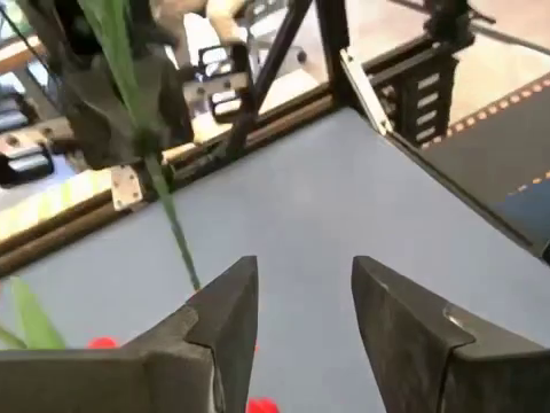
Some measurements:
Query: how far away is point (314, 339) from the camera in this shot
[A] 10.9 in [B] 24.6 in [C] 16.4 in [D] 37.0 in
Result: C
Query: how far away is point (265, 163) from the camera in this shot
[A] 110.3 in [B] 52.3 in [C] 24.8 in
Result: C
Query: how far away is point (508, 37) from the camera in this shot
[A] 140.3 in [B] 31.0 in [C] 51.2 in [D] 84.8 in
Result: D
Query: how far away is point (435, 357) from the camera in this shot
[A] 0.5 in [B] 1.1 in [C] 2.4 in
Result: C
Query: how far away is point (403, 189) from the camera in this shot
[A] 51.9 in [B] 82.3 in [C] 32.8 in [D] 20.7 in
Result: D
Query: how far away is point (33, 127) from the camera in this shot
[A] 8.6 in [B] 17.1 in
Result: A
